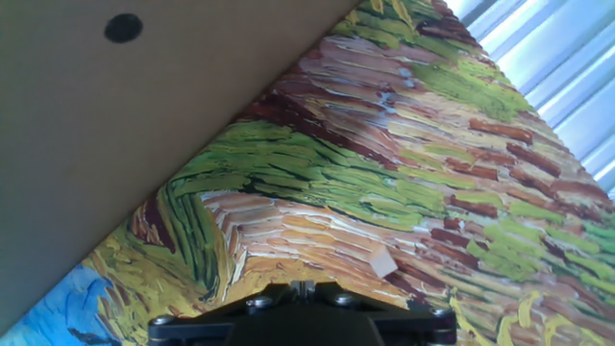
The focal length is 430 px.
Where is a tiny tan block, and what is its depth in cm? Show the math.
Pixel: (381, 259)
Endpoints: (375, 250), (388, 273)
Apparent size = sqrt((388 - 375)^2 + (273 - 250)^2) = 26 px
Actual size ≈ 2.3 cm
Distance = focal length * actual size / apparent size = 430 * 2.3 / 26 = 38.0 cm
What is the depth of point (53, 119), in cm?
28.1
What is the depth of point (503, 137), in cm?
38.9
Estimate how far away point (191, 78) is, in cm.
32.9
